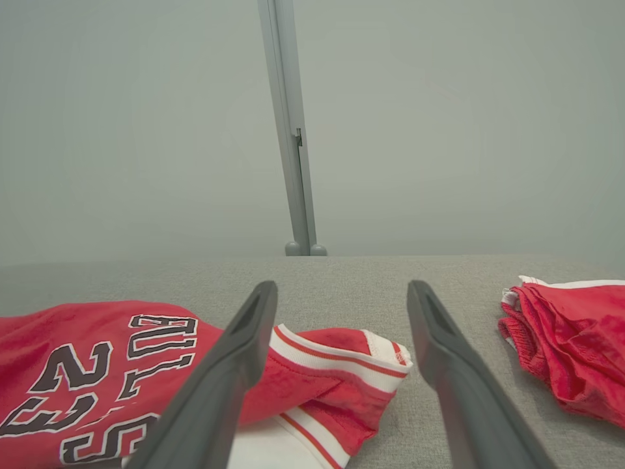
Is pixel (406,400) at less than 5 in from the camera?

No

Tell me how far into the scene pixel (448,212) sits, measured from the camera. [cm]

Along the camera's viewing axis, pixel (448,212) is 68.3 cm out.

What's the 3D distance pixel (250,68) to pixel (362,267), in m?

As the crow flies, pixel (250,68) to pixel (362,267) is 0.468 m.

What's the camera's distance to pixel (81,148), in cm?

The camera is separated from pixel (81,148) by 79.5 cm.

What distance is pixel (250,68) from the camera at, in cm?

In this image, the depth of pixel (250,68) is roughly 65.6 cm.

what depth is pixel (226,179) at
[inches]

The distance between the lens and pixel (226,179) is 30.1 in.

